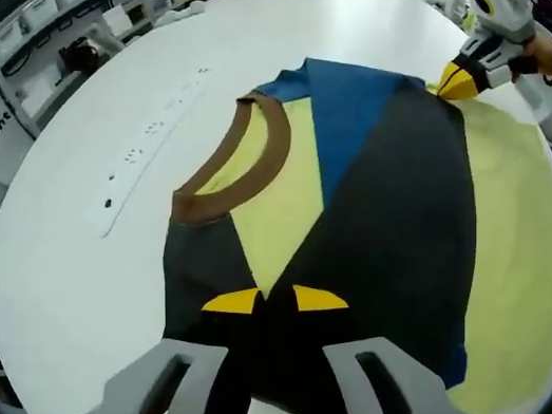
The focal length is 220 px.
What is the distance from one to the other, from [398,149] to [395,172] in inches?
0.98

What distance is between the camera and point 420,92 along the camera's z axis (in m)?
0.186

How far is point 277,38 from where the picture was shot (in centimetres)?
30.5

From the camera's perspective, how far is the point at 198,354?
0.178ft

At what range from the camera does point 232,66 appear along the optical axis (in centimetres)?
26.8

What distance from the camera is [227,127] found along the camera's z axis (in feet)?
0.664

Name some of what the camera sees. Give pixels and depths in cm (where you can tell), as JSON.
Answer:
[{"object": "brown collar", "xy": [247, 164], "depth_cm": 17.4}, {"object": "long white strip", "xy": [152, 132], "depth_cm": 21.9}, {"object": "garment", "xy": [351, 199], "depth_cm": 14.7}, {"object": "pale yellow template", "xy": [522, 251]}]

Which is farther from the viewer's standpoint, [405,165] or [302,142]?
[302,142]

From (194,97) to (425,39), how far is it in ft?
1.541

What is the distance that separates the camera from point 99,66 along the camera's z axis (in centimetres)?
102.1

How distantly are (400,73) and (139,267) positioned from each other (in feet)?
1.171

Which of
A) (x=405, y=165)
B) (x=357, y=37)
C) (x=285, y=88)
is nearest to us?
(x=405, y=165)

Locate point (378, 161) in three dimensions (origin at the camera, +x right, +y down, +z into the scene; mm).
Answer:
(79, -34, 158)

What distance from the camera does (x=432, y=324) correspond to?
3.90 inches

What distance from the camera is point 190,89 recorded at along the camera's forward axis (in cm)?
25.2

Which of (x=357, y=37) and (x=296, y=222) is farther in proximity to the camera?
(x=357, y=37)

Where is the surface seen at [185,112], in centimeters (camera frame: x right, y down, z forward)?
(-10.5, -10.8, 22.7)

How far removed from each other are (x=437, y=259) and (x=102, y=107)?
0.513 m
